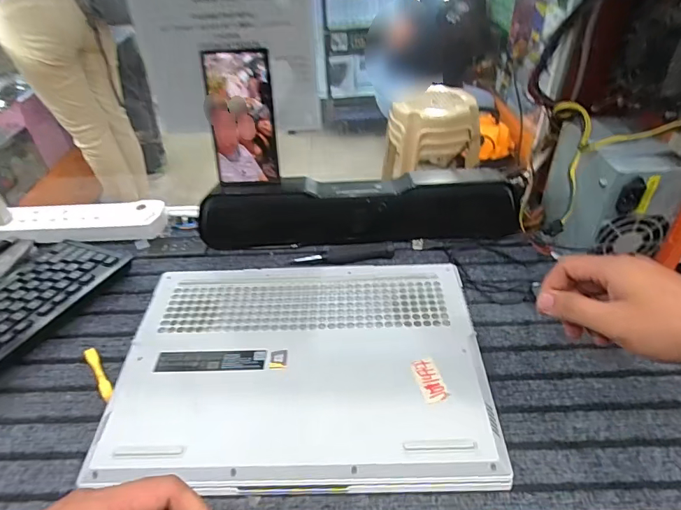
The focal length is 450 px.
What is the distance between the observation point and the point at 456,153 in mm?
1676

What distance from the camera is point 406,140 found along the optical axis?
169.6 centimetres

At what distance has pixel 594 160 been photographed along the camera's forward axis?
48.9cm

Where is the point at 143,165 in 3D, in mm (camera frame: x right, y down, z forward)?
(-857, -388, 1959)

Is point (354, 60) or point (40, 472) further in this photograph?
point (354, 60)

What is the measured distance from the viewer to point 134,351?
18.23 inches

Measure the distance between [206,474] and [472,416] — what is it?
227 millimetres

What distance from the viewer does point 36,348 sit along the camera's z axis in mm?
491

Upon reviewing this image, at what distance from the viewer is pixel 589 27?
1.731ft

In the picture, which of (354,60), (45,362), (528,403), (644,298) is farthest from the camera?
(354,60)

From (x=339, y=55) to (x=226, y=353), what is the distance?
230.7 centimetres

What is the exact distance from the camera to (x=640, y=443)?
1.287 feet

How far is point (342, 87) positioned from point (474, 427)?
236.9 centimetres

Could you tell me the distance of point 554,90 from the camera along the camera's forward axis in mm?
582

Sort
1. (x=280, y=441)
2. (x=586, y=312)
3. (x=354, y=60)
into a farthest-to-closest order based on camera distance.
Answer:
(x=354, y=60)
(x=280, y=441)
(x=586, y=312)

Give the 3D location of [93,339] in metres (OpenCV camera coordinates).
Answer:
(-0.282, 0.096, 0.513)

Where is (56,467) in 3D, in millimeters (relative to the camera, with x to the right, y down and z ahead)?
(-251, 188, 397)

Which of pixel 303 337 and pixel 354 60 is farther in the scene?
pixel 354 60

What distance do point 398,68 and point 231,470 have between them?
2.449 meters

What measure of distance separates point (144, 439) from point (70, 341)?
190 millimetres

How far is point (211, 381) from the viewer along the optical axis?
42.8cm

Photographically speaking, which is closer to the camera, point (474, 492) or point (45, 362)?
point (474, 492)

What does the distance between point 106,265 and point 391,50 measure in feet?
7.369
